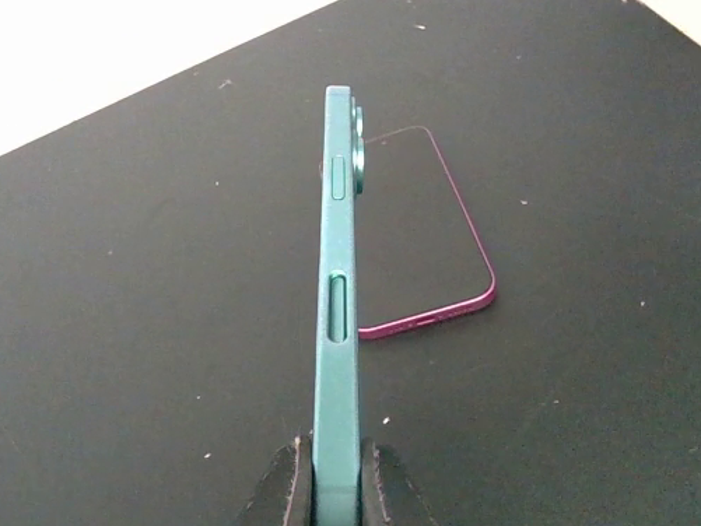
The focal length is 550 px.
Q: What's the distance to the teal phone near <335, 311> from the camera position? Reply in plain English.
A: Measured from the camera, the teal phone near <335, 311> is 4in away.
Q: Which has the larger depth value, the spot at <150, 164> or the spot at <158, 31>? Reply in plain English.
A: In terms of distance to the camera, between the spot at <150, 164> and the spot at <158, 31> the larger belongs to the spot at <158, 31>.
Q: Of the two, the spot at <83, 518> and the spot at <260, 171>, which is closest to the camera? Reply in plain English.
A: Of the spot at <83, 518> and the spot at <260, 171>, the shallower in depth is the spot at <83, 518>.
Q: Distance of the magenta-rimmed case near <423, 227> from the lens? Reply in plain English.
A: The estimated depth of the magenta-rimmed case near <423, 227> from the camera is 11in.
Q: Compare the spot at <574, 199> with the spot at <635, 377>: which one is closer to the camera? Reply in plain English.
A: Looking at the spot at <574, 199> and the spot at <635, 377>, the camera sits closer to the spot at <635, 377>.
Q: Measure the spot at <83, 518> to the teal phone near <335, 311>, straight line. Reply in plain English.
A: The spot at <83, 518> and the teal phone near <335, 311> are 7in apart.
